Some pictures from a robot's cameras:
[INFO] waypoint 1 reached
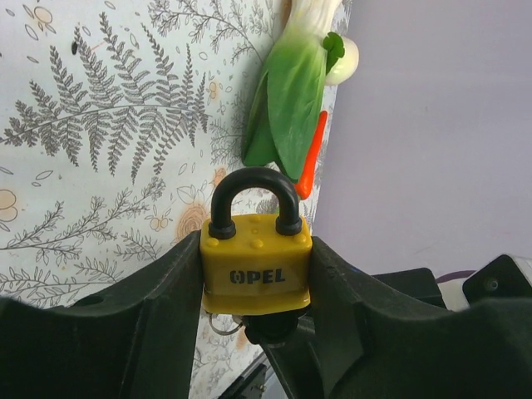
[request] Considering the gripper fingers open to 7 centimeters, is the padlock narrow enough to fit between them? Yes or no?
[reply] Yes.
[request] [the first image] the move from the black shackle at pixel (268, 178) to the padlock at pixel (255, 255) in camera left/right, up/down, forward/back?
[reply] 0.5 centimeters left / 2.8 centimeters down / 0.5 centimeters forward.
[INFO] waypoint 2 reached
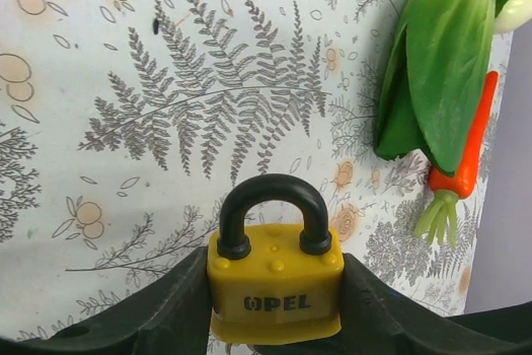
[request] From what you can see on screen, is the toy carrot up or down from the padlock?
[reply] Up.
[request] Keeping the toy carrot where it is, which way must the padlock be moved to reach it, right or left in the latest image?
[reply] Right.
